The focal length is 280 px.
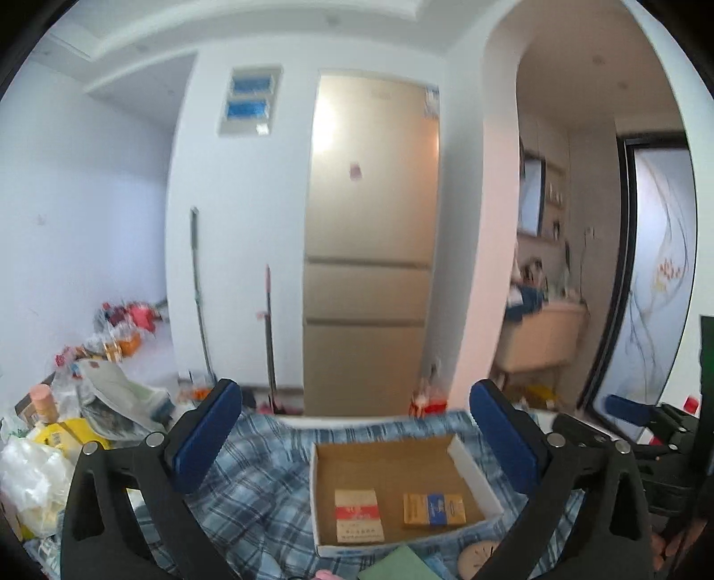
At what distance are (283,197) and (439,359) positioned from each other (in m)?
1.302

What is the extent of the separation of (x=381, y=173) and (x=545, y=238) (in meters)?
1.481

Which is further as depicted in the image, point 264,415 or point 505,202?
point 505,202

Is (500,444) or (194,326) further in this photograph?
(194,326)

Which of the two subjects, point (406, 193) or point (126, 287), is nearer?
point (406, 193)

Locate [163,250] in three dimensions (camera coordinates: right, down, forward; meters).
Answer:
(-2.495, -0.656, 2.849)

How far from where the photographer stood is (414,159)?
98.7cm

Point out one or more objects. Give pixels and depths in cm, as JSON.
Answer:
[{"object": "gold-and-blue soft pack", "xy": [433, 509], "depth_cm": 28.1}, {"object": "blue plaid shirt", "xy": [259, 485], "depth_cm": 30.2}, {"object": "red-and-white soft pack", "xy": [359, 521], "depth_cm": 25.7}, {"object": "shallow cardboard box", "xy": [469, 477], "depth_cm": 33.7}, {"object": "fridge", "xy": [369, 267], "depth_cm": 107.8}]

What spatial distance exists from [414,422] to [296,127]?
1.561m

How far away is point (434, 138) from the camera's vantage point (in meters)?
0.971

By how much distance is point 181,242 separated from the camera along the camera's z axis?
140.4 centimetres

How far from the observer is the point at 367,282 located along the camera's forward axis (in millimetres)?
1090

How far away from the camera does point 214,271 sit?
148.0 centimetres

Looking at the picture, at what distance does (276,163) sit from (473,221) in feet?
3.636

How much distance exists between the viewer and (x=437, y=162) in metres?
1.001

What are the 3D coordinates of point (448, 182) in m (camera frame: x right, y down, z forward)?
(0.543, -0.705, 1.459)

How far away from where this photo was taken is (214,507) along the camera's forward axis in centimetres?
24.1

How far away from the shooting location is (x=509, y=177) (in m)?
1.121
